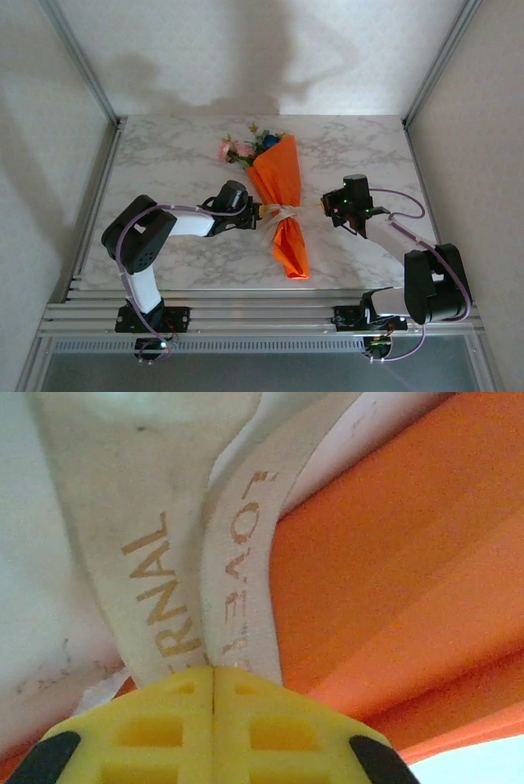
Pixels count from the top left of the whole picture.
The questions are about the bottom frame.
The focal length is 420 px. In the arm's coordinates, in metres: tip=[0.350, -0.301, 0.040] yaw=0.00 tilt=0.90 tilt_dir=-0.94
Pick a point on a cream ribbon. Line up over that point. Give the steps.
Cream ribbon: pixel (238, 571)
Spot straight below the gripper: (150, 598)
Gap right in the image ≈ 0.017 m
Gap up in the image ≈ 0.017 m
Image right, in the arm's axes = (cos(yaw), sin(yaw)) = (cos(0.00), sin(0.00)) = (1.000, 0.000)
Image up, in the arm's axes = (-sin(yaw), cos(yaw)) = (0.000, 1.000)
Move = gap right × image right + gap up × image up = 0.017 × (1.000, 0.000) + 0.017 × (0.000, 1.000) = (0.017, 0.017) m
Goal = tip + move = (0.350, -0.301) + (0.017, 0.017) = (0.367, -0.284) m
Length of the move = √(0.017² + 0.017²) = 0.024 m
Lined up already (within 0.02 m)? 0.024 ≥ 0.02, so no
